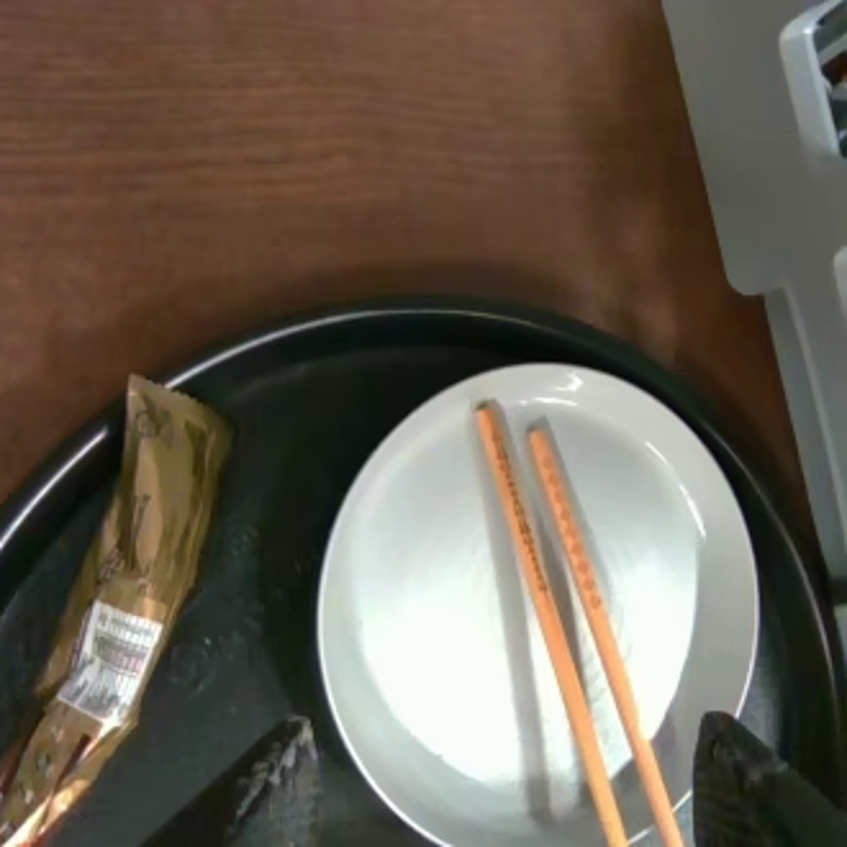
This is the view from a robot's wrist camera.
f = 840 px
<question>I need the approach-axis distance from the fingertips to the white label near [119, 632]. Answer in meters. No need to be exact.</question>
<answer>0.12 m</answer>
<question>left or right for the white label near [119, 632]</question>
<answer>left</answer>
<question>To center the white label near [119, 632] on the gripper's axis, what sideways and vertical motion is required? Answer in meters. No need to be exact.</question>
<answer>0.11 m left and 0.08 m down</answer>
